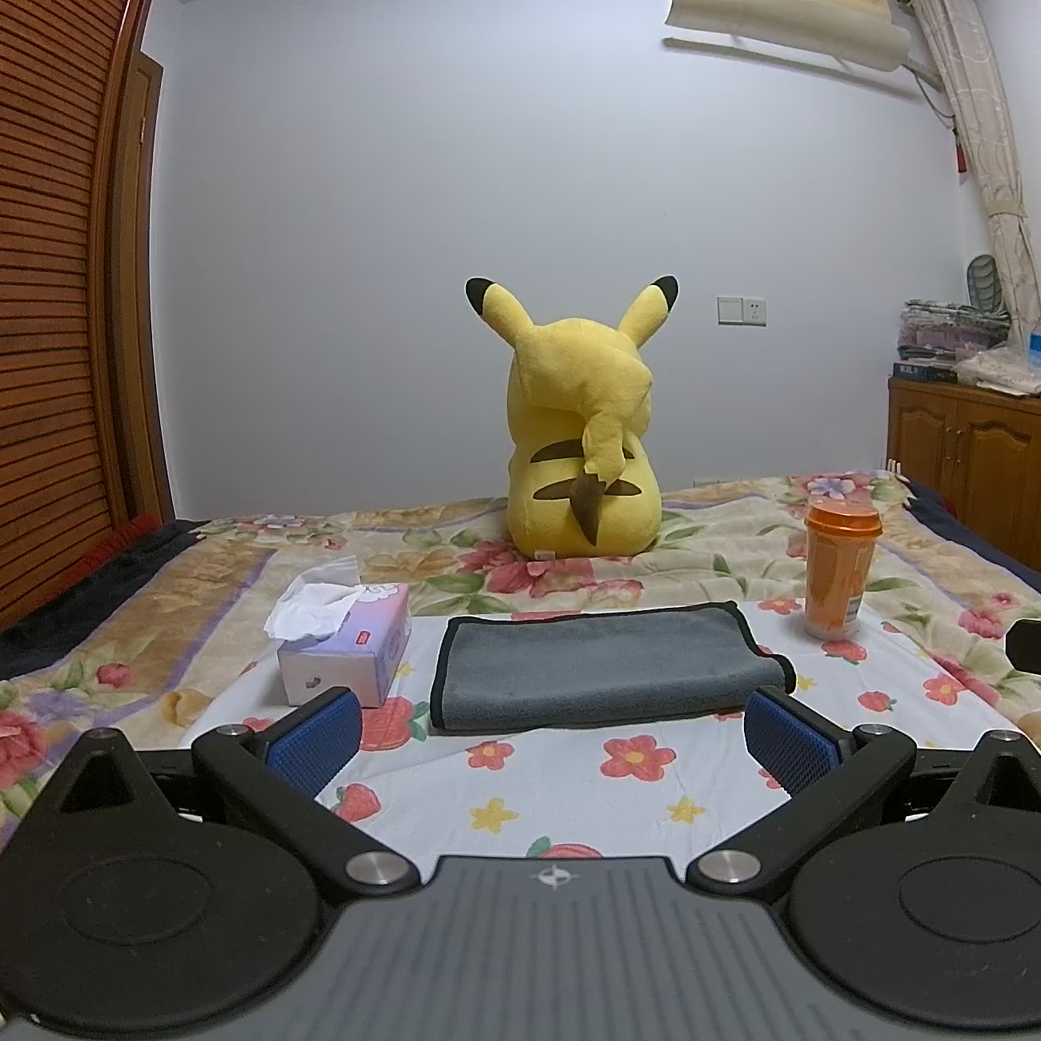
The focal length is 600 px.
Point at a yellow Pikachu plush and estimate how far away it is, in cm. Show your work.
Pixel: (580, 479)
Endpoints: (571, 318), (574, 556)
Apparent span = √((574 - 571)² + (556 - 318)²) = 238 px
Physical span ≈ 35.0 cm
Distance = focal length × physical span / apparent span = 600 × 35.0 / 238 = 88.2 cm
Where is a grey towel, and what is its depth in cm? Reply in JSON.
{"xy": [629, 666], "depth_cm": 51.4}
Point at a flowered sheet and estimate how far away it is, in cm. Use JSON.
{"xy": [189, 630], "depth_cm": 60.6}
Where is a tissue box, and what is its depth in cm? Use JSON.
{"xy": [362, 656], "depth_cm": 46.1}
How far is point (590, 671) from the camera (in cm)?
50.2
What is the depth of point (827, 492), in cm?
111.7
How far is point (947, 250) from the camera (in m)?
1.660
